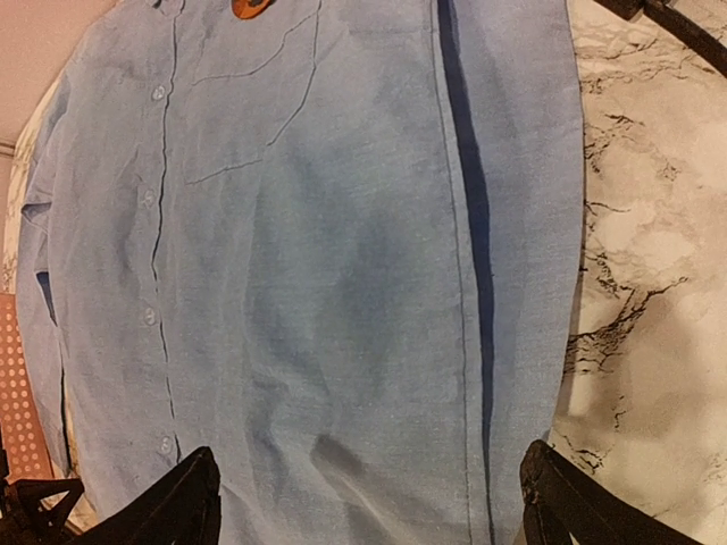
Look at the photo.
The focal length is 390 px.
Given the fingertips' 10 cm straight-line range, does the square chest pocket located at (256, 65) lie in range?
Nope.
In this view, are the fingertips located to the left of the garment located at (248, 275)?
Nope.
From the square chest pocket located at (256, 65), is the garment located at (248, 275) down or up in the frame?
Down.
